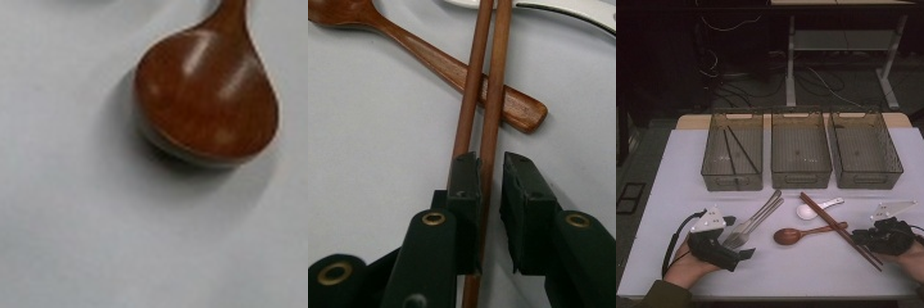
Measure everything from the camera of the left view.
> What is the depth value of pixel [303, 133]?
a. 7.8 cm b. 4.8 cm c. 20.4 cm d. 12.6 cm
c
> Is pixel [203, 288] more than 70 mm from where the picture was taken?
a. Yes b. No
a
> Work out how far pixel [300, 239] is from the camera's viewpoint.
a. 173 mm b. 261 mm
a
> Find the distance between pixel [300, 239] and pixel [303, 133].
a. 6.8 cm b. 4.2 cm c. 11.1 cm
b
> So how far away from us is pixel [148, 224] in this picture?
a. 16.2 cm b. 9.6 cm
a
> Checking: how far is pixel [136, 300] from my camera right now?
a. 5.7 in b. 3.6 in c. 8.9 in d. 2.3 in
a
